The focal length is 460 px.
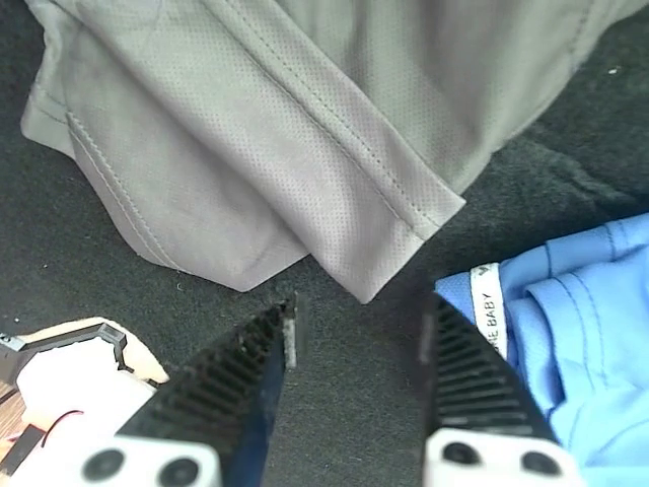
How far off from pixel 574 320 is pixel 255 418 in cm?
13.0

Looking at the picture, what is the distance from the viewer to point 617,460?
0.211 m

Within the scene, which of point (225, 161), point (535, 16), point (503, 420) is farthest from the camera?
point (225, 161)

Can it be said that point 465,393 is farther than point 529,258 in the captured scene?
No

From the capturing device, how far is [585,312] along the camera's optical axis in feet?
0.557

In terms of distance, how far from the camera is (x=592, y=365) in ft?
0.574

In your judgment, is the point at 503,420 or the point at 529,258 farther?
the point at 529,258

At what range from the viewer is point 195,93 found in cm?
18.0

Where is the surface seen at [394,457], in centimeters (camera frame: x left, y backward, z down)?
(-4.6, -28.4, 13.5)

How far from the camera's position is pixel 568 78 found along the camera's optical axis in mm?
169

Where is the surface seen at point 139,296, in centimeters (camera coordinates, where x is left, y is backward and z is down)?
(9.3, -23.8, 3.0)

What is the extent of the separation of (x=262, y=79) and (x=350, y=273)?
0.300 feet

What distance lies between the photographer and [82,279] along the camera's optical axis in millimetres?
236

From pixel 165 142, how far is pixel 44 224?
3.16 inches

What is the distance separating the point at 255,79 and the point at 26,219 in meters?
0.134

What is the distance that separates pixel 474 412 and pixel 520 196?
0.426 feet

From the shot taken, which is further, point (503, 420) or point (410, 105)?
point (410, 105)

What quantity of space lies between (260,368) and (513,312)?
113mm

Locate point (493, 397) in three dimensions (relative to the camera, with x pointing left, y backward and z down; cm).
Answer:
(-3.4, -9.0, 3.1)

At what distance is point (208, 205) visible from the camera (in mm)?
206

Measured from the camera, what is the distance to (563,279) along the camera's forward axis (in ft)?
0.570

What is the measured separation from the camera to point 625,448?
20.6 centimetres

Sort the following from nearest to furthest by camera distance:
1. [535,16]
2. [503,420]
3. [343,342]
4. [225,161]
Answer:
[503,420] → [535,16] → [225,161] → [343,342]
